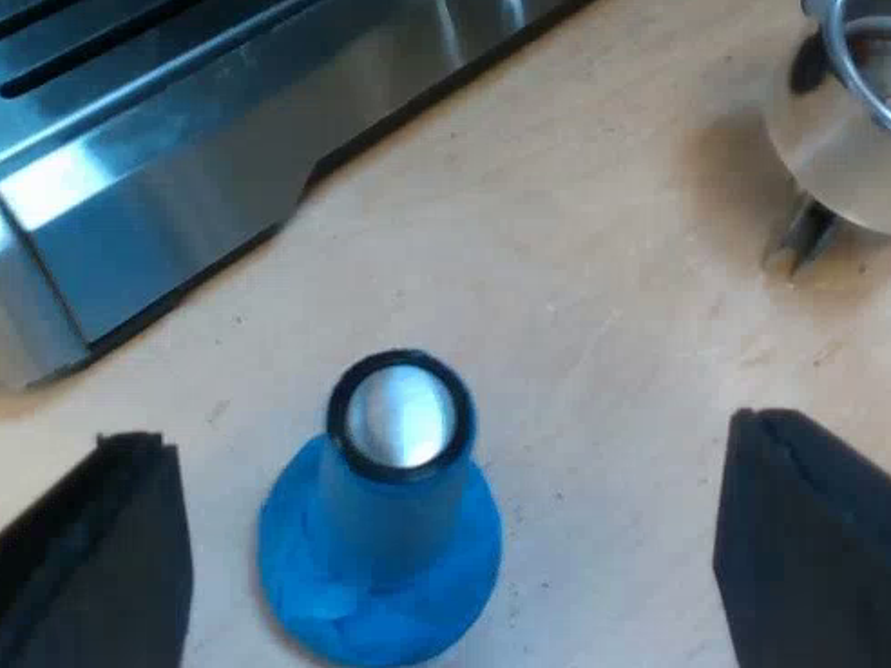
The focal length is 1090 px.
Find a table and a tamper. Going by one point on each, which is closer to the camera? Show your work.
Table: pixel (607, 288), depth ≈ 27.9 cm
Tamper: pixel (381, 551), depth ≈ 19.6 cm
Comparison: 19.6 < 27.9
Closer to the camera: tamper
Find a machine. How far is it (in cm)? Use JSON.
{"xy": [191, 71], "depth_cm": 23.4}
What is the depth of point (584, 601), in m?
0.235
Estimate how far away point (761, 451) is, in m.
0.106
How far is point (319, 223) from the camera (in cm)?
28.2
